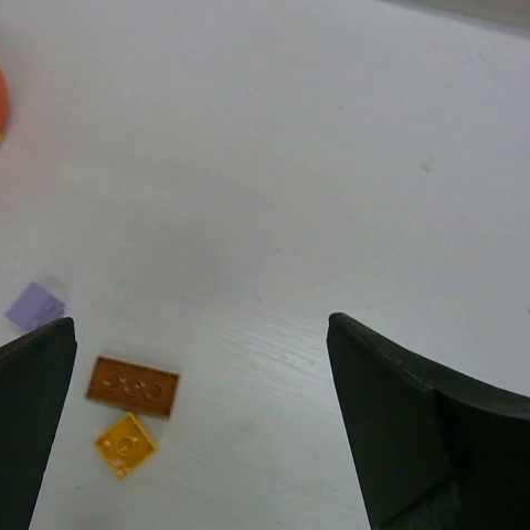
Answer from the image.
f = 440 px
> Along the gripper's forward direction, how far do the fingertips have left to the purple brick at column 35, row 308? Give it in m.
0.099 m in the pointing direction.
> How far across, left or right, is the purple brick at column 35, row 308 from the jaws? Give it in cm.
About 12.5 cm left, I think.
